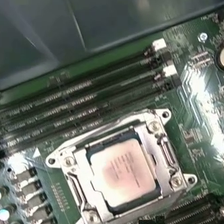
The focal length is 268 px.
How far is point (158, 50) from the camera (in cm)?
19.4
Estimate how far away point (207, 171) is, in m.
0.214
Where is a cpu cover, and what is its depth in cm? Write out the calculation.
Pixel: (155, 147)
Endpoints: (72, 192), (172, 151)
Apparent size = sqrt((172 - 72)^2 + (192 - 151)^2) = 108 px
Physical size: about 8.2 cm
Depth = focal length * physical size / apparent size = 268 * 8.2 / 108 = 20.3 cm
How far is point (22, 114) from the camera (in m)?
0.199
